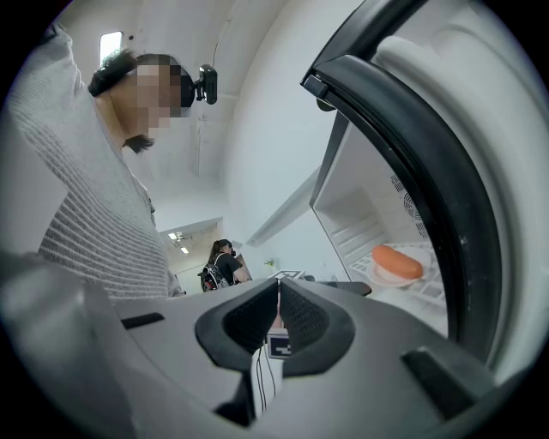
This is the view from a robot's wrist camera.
Operator: Point to the plate.
Robot: x=390, y=276
